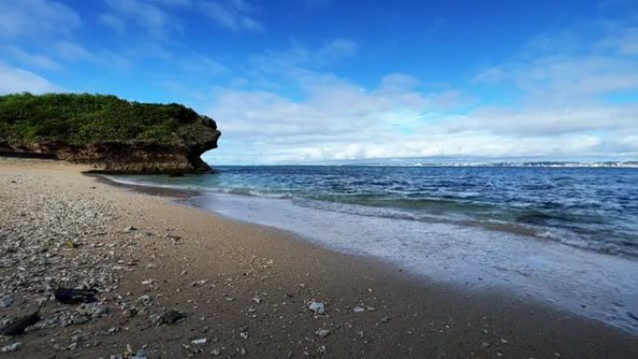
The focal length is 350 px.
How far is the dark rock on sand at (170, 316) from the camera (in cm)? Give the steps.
Edges: (159, 324), (183, 312)
Physical size ≈ 29.8 cm
Size in the image = √((183 - 159)² + (324 - 312)²) = 27 px
Distance from the camera = focal length · physical size / size in the image = 350 · 29.8 / 27 = 386.3 cm
